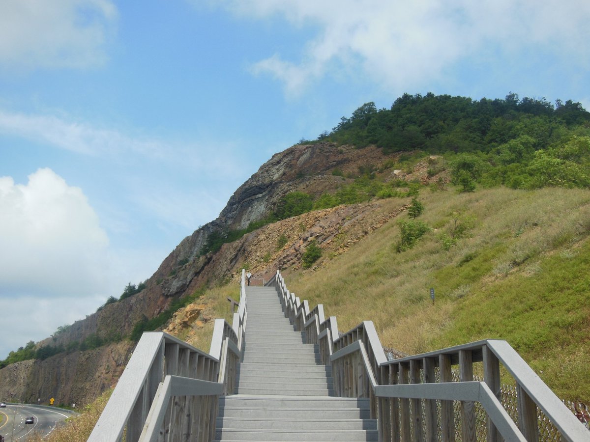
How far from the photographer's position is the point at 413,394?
175 inches

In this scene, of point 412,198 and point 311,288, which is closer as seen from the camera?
point 311,288

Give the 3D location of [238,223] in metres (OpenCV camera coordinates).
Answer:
(-7.55, 0.36, 68.56)

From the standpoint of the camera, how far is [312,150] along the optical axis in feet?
234

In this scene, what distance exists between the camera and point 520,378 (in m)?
2.71

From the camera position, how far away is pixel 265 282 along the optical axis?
1277 inches

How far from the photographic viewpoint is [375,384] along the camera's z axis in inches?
231

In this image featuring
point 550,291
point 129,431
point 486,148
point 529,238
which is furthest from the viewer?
point 486,148

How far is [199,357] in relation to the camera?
195 inches

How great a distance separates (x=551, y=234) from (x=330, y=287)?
9952mm

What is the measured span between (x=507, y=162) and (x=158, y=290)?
4264 centimetres

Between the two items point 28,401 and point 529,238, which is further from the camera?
point 28,401

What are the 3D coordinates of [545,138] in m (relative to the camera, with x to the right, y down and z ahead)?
(26.99, -8.93, 55.09)

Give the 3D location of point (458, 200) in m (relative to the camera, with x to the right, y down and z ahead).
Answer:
(8.88, -1.11, 27.77)

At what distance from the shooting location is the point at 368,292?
19.1 meters

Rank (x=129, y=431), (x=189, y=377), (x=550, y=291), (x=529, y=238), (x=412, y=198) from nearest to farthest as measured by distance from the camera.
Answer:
(x=129, y=431) < (x=189, y=377) < (x=550, y=291) < (x=529, y=238) < (x=412, y=198)

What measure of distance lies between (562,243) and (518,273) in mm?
1717

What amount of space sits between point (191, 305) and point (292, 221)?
64.5 feet

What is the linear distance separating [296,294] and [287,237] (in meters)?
16.1

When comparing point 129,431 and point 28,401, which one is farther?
point 28,401

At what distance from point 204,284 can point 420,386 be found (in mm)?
48472

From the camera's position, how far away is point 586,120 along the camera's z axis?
214ft

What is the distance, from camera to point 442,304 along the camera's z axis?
14.2 metres
